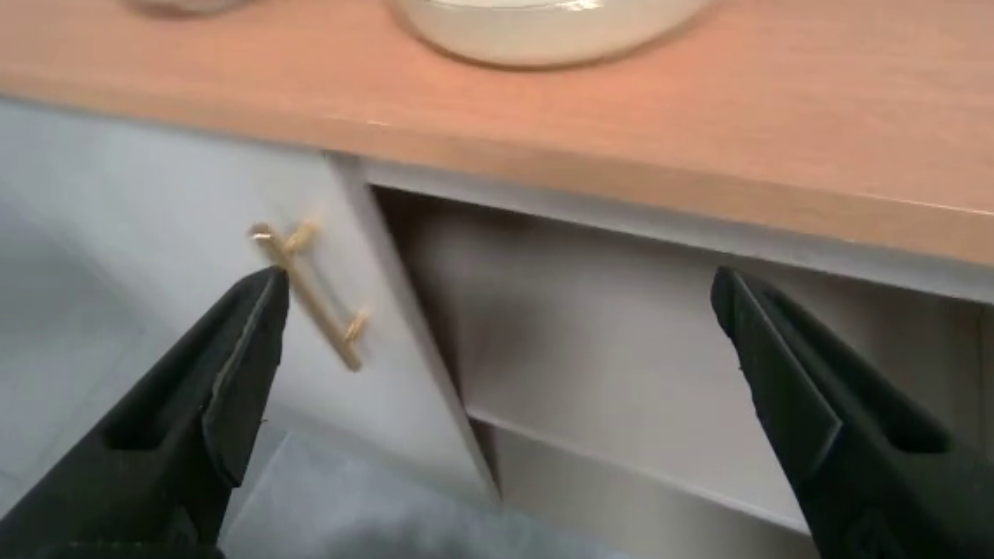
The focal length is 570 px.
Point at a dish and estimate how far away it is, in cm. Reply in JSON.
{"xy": [552, 14], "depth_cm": 17.6}
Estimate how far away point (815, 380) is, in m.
0.087
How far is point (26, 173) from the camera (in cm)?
42.5
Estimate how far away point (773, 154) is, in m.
0.155
